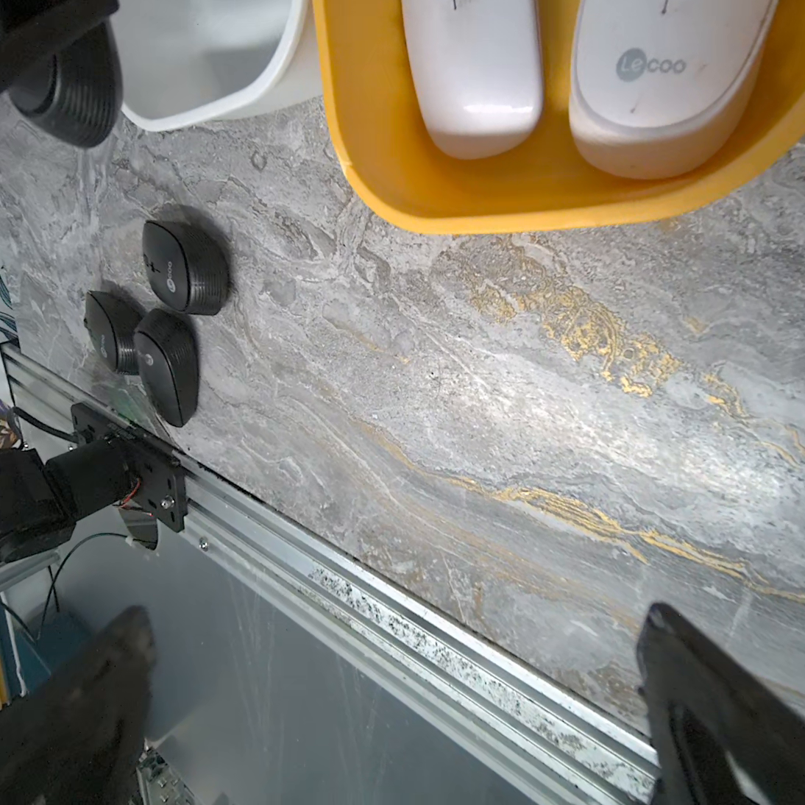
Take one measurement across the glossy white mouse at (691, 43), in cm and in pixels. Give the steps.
True size ≈ 5.6 cm
Edges: (577, 17), (759, 60)
Size in pixels = √((759 - 577)² + (60 - 17)²) = 187 px
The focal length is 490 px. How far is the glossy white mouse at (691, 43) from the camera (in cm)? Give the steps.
Depth = focal length · true size / size in pixels = 490 · 5.6 / 187 = 14.7 cm
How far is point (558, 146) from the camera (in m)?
0.210
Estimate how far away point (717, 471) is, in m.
0.208
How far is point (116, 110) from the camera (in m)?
0.201
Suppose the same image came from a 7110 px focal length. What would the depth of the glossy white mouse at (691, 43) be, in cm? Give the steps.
Depth = focal length · true size / size in pixels = 7110 · 5.6 / 187 = 212.9 cm
